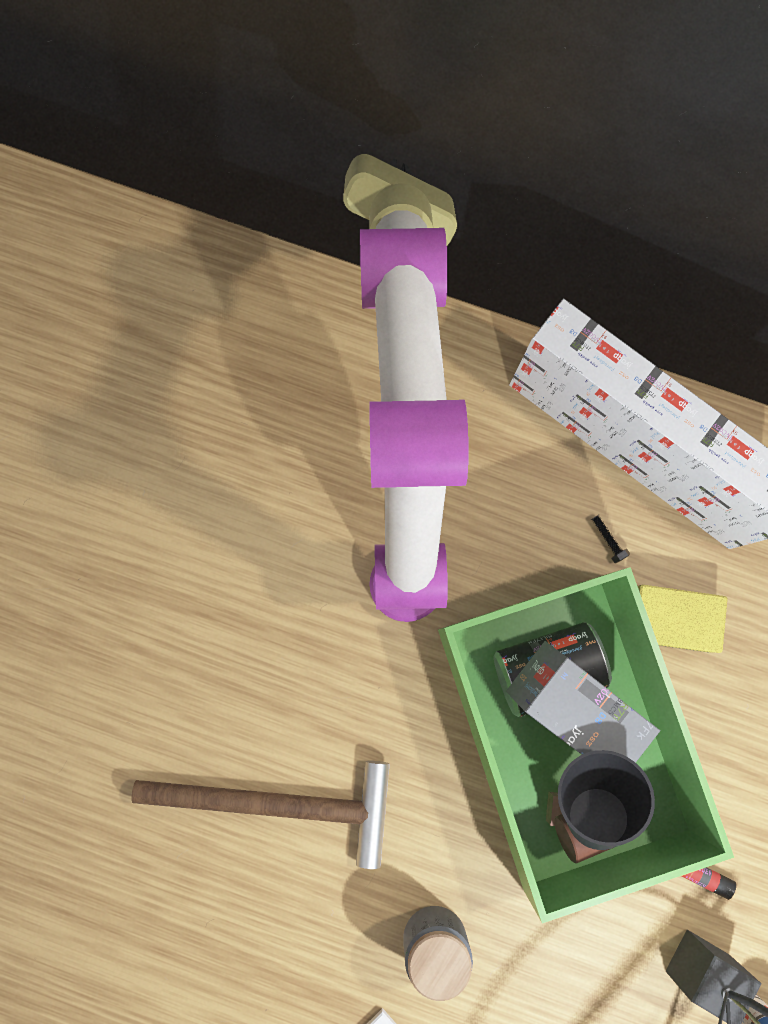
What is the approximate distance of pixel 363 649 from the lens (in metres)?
1.10

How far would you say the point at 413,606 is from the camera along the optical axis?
3.079ft

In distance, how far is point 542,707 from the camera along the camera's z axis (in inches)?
37.50

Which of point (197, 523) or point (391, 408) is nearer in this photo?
point (391, 408)

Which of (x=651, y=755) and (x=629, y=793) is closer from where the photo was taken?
(x=629, y=793)

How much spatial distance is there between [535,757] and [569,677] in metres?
0.17

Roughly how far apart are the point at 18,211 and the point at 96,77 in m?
0.18

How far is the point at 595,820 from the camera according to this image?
98.0 cm

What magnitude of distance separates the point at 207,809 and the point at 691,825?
524mm

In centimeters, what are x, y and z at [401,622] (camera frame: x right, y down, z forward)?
(2.0, 12.5, 110.5)

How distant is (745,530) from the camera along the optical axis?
1027 millimetres

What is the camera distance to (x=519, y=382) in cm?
110.7

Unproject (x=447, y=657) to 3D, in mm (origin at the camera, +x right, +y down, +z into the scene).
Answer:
(71, 163, 1090)

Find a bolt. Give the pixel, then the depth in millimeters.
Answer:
(611, 541), 1105 millimeters

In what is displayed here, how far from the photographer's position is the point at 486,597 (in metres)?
1.11

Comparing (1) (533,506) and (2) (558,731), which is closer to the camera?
(2) (558,731)

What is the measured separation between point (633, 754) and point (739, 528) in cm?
26.6

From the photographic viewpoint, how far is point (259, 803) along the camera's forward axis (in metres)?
1.05
